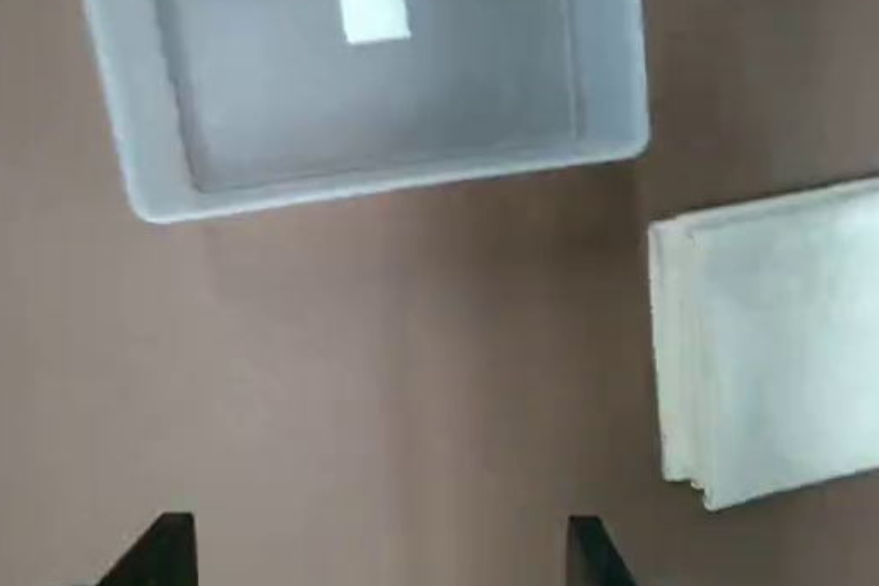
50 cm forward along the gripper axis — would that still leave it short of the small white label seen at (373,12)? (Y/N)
N

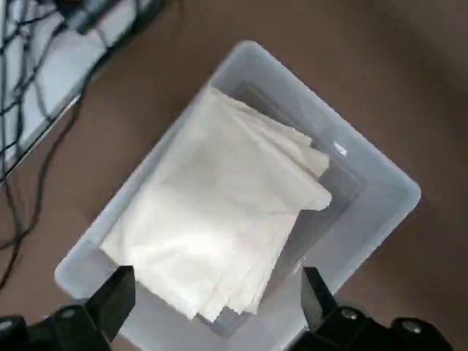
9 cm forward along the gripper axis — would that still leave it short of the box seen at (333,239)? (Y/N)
Y

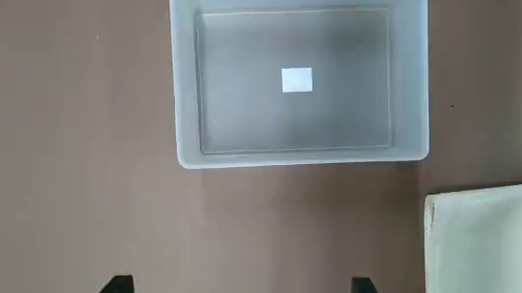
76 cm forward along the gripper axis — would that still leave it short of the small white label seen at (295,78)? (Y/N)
N

